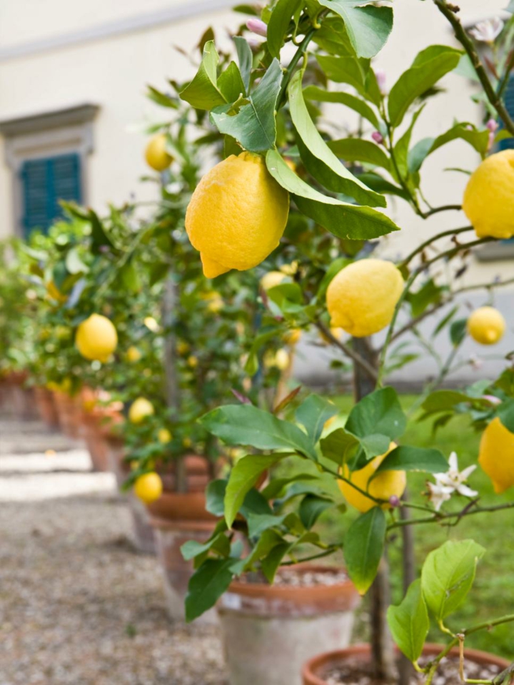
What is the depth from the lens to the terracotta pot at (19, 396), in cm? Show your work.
Edges: (20, 372), (20, 419)
True size across the line of sight ≈ 36.2 cm
Size in the image = 419 − 372 = 47 px
Focal length ≈ 870 px
Distance = focal length × true size / size in the image = 870 × 36.2 / 47 = 670.1 cm
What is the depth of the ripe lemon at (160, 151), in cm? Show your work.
Edges: (158, 134), (158, 172)
True size across the line of sight ≈ 7.4 cm
Size in the image = 172 − 134 = 38 px
Distance = focal length × true size / size in the image = 870 × 7.4 / 38 = 169.4 cm
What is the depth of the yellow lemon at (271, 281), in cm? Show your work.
Edges: (260, 286), (285, 273)
True size across the line of sight ≈ 4.7 cm
Size in the image = √((285 − 260)² + (286 − 273)²) = 28 px
Distance = focal length × true size / size in the image = 870 × 4.7 / 28 = 146.0 cm
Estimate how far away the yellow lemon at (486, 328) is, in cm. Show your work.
Edges: (466, 325), (506, 325)
True size across the line of sight ≈ 5.5 cm
Size in the image = 506 − 466 = 40 px
Distance = focal length × true size / size in the image = 870 × 5.5 / 40 = 119.6 cm
